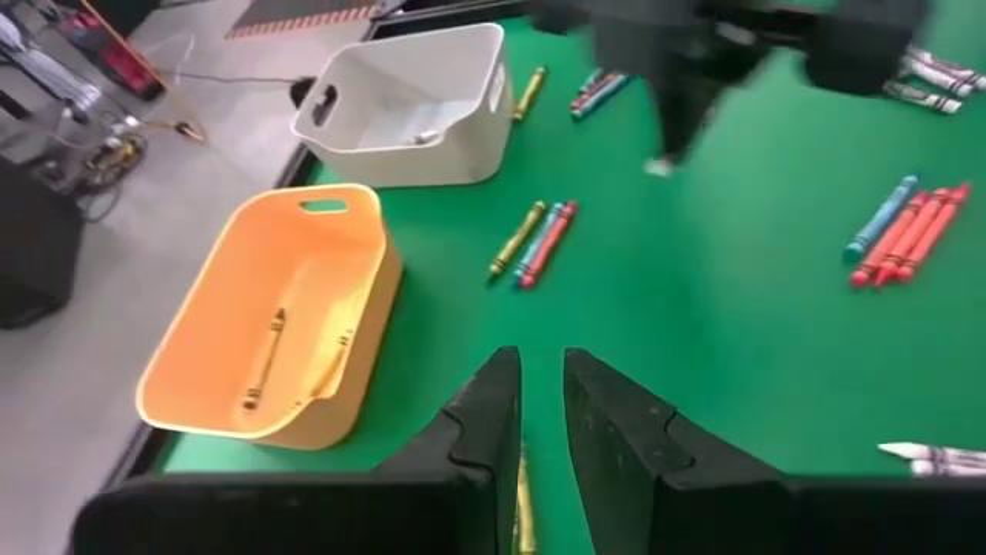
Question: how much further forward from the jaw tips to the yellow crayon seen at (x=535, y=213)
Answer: Something like 12.8 in.

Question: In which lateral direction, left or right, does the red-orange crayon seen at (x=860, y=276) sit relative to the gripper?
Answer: Right, that's it.

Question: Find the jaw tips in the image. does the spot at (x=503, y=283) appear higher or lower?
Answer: In the image, the spot at (x=503, y=283) appears higher than the jaw tips.

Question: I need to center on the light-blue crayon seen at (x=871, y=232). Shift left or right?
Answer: Right for the light-blue crayon seen at (x=871, y=232).

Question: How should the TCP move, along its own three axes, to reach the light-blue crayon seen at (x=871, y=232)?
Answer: Using the gripper's own axes, the move from the fingertips to the light-blue crayon seen at (x=871, y=232) is 9.5 in to the right, 1.1 in down and 9.1 in forward.

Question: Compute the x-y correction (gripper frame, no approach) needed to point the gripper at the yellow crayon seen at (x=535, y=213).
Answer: In the gripper's own frame, pointing the fingers straight at the yellow crayon seen at (x=535, y=213) calls for a shift of 0.8 in to the right and 1.4 in down.

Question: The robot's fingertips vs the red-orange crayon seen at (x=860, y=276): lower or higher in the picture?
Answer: The robot's fingertips are lower in the picture.

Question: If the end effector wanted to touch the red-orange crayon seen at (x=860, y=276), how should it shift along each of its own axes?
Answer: Go 8.8 in to the right, 2.0 in down and 8.2 in forward.

